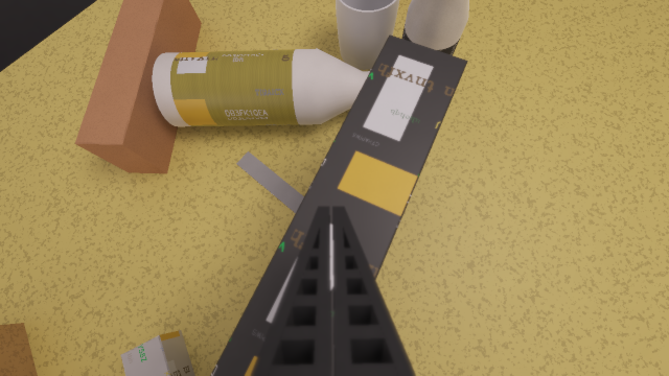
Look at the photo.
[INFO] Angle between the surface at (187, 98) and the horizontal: 48°
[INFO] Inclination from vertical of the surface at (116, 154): 0°
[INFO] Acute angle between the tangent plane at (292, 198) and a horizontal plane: 0°
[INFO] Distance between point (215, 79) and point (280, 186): 10 centimeters
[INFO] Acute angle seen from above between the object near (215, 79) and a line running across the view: 0°
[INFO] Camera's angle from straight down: 19°
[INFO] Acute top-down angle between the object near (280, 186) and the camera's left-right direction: 40°
